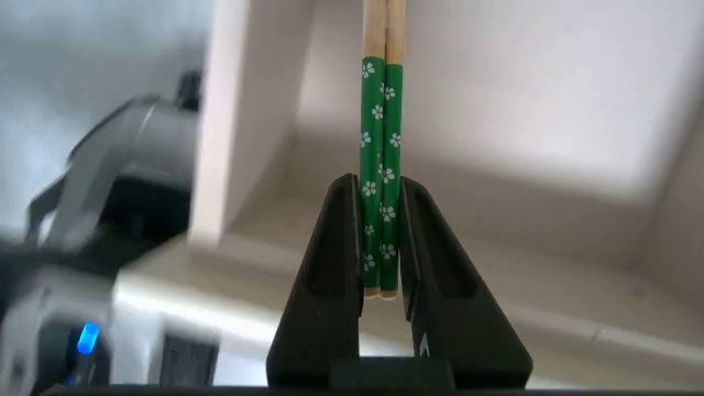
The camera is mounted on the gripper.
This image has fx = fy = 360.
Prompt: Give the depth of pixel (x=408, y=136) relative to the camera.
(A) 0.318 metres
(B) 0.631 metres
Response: A

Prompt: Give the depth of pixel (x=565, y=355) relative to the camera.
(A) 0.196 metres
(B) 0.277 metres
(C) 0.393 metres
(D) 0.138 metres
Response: A

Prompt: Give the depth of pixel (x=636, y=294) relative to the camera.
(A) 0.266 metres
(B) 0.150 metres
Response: A

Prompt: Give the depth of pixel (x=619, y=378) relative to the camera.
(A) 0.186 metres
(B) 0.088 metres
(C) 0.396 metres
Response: A

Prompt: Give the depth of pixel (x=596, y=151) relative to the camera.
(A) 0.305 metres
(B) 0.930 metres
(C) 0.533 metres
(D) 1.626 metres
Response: A

